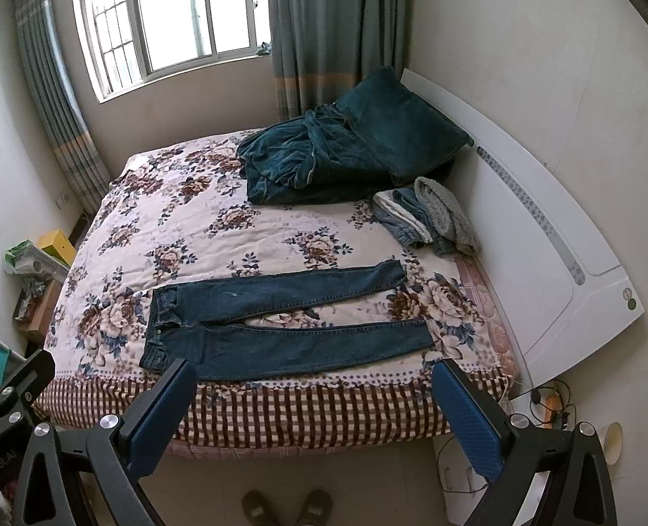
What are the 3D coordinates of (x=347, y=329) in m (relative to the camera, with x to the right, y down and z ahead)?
(0.071, 0.195, 0.799)

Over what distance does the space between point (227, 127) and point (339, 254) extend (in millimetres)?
1472

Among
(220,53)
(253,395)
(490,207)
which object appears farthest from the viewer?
(220,53)

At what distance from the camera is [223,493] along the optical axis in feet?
2.56

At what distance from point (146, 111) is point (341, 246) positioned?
1.80 meters

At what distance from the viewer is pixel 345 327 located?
0.81m

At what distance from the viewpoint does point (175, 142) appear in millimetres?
1781

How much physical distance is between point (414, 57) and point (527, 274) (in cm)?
149.9

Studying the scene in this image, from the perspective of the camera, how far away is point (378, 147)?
1.14m

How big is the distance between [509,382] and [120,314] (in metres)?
1.32

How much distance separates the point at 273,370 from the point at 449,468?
0.83 meters

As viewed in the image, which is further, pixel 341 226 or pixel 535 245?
pixel 341 226

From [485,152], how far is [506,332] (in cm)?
70.8

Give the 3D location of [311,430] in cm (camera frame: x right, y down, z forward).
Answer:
(-2.9, 42.3, 61.5)

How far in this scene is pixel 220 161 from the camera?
4.625 ft

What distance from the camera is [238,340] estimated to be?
2.487 ft

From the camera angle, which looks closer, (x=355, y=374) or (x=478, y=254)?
(x=355, y=374)

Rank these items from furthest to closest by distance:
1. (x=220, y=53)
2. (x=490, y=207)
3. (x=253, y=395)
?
(x=220, y=53) > (x=490, y=207) > (x=253, y=395)

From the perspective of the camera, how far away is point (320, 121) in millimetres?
1296

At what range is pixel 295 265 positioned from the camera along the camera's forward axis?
0.95m

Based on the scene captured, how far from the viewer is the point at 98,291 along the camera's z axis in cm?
86.4

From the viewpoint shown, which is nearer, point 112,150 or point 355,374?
point 355,374

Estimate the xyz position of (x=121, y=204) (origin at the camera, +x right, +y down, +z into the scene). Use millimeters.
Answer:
(-1104, -339, 1215)
